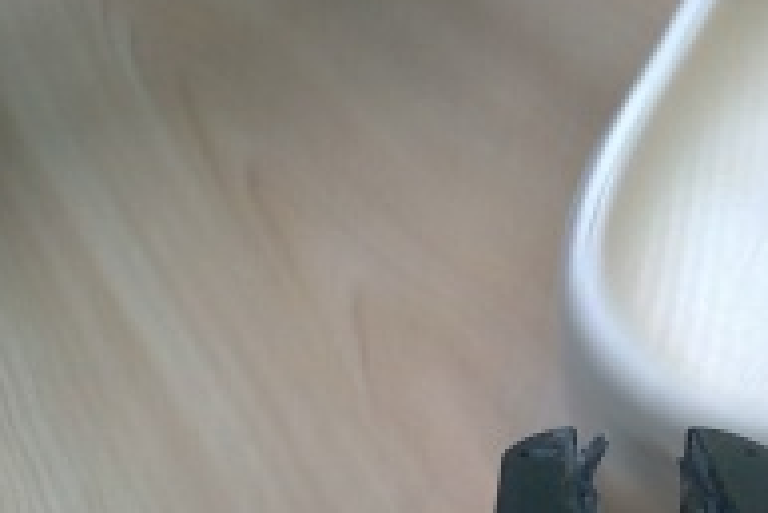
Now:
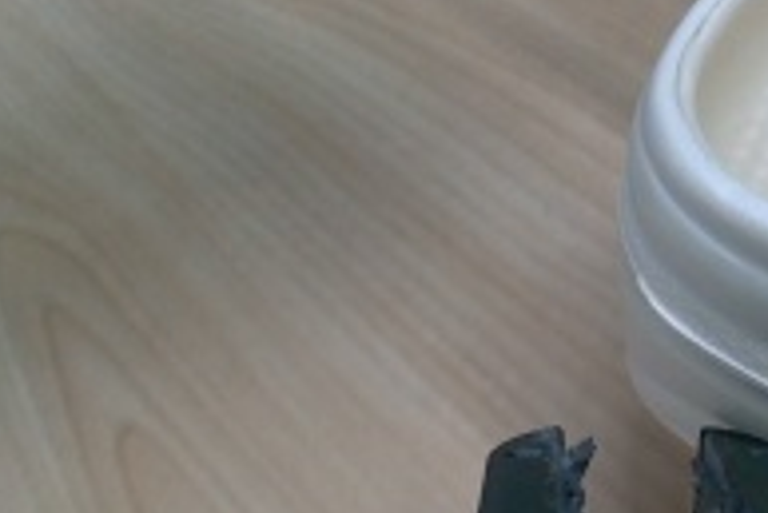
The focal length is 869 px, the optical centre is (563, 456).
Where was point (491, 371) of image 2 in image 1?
[552, 134]
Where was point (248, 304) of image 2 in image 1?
[353, 84]
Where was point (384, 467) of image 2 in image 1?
[466, 198]
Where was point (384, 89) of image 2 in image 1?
out of view
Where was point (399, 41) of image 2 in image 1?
out of view
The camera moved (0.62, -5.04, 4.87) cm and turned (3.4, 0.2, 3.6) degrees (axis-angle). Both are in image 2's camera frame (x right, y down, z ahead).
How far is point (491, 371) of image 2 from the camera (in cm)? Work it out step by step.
Match in image 1: (552, 134)
Lens distortion: small
With the camera's turn undone = (552, 134) rotated by (-3.4, -0.2, -3.6) degrees = (531, 193)
Shift in y = 193 − 371 = -178 px
Pixels from centre = 193 − 456 = -263 px
Depth = (focal length × move down − pixels from centre × move ahead) ÷ shift = (869 × (-5.04) − (-263) × 4.87) ÷ (-178) = (-4379.76 − (-1280.81)) ÷ (-178) = -3098.95 ÷ (-178) = 17.4 cm
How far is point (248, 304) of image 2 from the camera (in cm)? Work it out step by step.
Match in image 1: (353, 84)
Lens distortion: small
With the camera's turn undone = (353, 84) rotated by (-3.4, -0.2, -3.6) degrees = (334, 157)
Shift in y = 157 − 304 = -147 px
Pixels from centre = 157 − 456 = -299 px
Depth = (focal length × move down − pixels from centre × move ahead) ÷ shift = (869 × (-5.04) − (-299) × 4.87) ÷ (-147) = (-4379.76 − (-1456.13)) ÷ (-147) = -2923.63 ÷ (-147) = 19.9 cm
